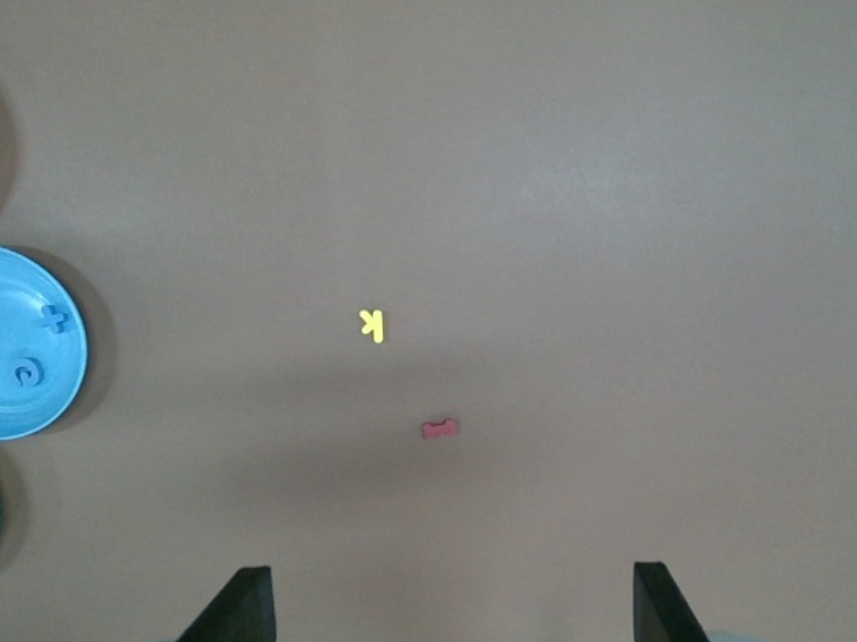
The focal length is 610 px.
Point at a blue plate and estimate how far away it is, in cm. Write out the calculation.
Pixel: (35, 334)
Opposite edges: (35, 263), (35, 432)
Apparent span = 432 − 263 = 169 px
Physical span ≈ 17.2 cm
Depth = focal length × physical span ÷ apparent span = 610 × 17.2 ÷ 169 = 62.1 cm
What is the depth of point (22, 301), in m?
0.621
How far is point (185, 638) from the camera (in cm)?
11.6
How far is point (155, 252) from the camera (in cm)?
62.1
